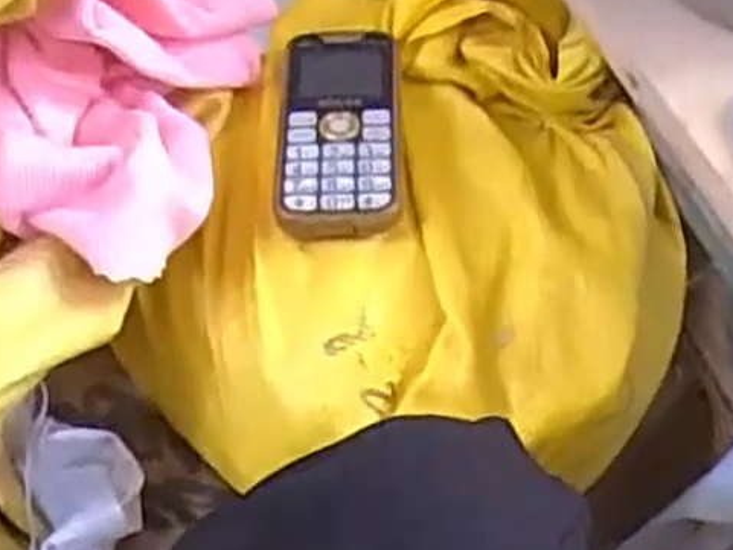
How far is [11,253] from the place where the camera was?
0.482 meters

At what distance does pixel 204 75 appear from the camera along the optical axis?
555 millimetres

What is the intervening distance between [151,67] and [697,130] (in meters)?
0.258

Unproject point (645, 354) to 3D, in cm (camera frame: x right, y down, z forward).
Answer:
(12.8, 3.6, 49.8)

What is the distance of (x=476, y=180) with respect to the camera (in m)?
0.529

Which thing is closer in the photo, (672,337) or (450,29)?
(672,337)

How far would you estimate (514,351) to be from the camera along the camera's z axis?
1.625 ft

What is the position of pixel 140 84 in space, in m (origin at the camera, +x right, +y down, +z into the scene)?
(-0.108, -0.093, 0.541)

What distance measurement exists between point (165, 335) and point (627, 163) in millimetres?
254

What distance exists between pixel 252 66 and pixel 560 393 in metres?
0.243

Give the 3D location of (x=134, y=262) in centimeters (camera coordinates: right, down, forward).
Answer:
(-9.7, -0.6, 48.0)

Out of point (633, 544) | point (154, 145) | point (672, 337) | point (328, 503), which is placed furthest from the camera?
point (633, 544)

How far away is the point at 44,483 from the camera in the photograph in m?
0.560

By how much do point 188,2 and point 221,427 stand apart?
206 millimetres

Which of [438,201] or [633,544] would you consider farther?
[633,544]

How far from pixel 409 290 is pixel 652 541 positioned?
8.58 inches

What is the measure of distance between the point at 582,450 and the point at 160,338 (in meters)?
0.204

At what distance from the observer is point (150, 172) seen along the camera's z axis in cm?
46.2

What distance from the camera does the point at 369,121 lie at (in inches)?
21.04

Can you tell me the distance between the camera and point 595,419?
49.2cm

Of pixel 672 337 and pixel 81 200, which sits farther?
pixel 672 337

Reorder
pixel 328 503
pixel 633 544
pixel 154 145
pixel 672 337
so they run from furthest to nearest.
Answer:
pixel 633 544, pixel 672 337, pixel 154 145, pixel 328 503

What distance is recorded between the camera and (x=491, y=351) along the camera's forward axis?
0.493 m
